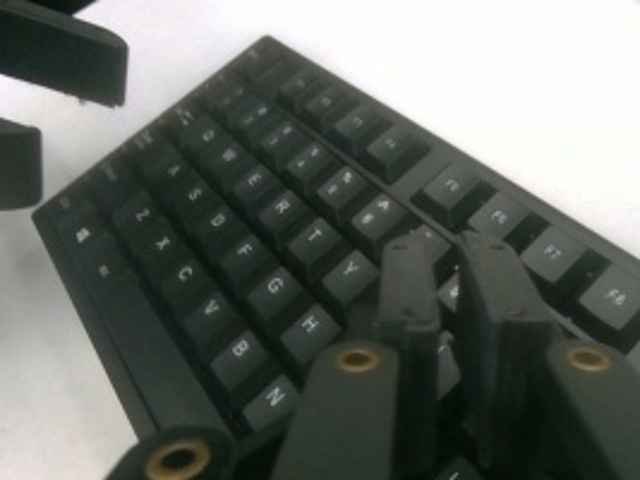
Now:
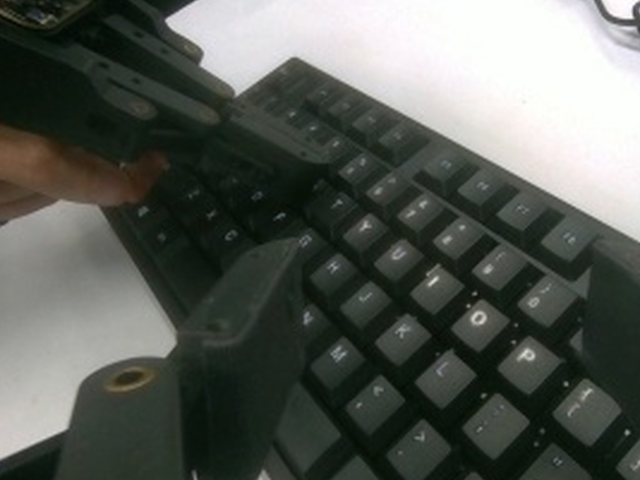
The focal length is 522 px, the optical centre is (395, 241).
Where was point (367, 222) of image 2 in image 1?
[353, 261]
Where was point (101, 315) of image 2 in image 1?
[38, 363]
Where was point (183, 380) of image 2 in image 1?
on the gripper
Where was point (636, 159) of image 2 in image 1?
out of view
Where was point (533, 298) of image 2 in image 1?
hidden
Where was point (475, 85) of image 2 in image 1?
[485, 70]
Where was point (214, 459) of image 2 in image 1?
on the gripper
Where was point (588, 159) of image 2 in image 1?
[627, 171]
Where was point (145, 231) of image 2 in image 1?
[85, 261]
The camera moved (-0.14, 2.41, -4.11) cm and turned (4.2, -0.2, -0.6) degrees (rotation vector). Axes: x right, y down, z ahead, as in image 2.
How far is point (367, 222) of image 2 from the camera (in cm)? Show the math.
In image 1: (353, 261)
Lens distortion: small
Corrected for the turn = (353, 261) rotated by (-4.2, 0.2, 0.6) degrees = (354, 299)
Shift in y = 299 − 222 = 77 px
Pixels from centre = 299 − 241 = 58 px
Depth = (focal length × move down − pixels from centre × move ahead) ÷ shift = (522 × 2.41 − 58 × (-4.11)) ÷ 77 = (1258.02 − (-238.38)) ÷ 77 = 1496.4 ÷ 77 = 19.4 cm
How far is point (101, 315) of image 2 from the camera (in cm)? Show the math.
In image 1: (38, 363)
Lens distortion: small
Corrected for the turn = (38, 363) rotated by (-4.2, 0.2, 0.6) degrees = (32, 400)
Shift in y = 400 − 315 = 85 px
Pixels from centre = 400 − 241 = 159 px
Depth = (focal length × move down − pixels from centre × move ahead) ÷ shift = (522 × 2.41 − 159 × (-4.11)) ÷ 85 = (1258.02 − (-653.49)) ÷ 85 = 1911.51 ÷ 85 = 22.5 cm
